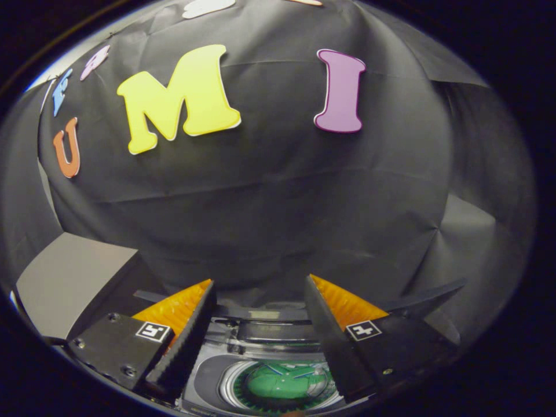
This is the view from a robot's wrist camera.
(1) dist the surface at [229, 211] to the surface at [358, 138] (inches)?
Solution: 17.6 inches or so.
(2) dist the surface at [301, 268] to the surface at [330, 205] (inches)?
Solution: 12.5 inches or so.
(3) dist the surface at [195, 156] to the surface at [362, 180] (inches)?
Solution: 18.9 inches or so.
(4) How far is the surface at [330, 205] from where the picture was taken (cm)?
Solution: 54.7 centimetres or so.
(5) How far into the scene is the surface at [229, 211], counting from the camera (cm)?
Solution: Somewhere near 55.1 centimetres.
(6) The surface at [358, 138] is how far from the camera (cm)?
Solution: About 44.0 centimetres.
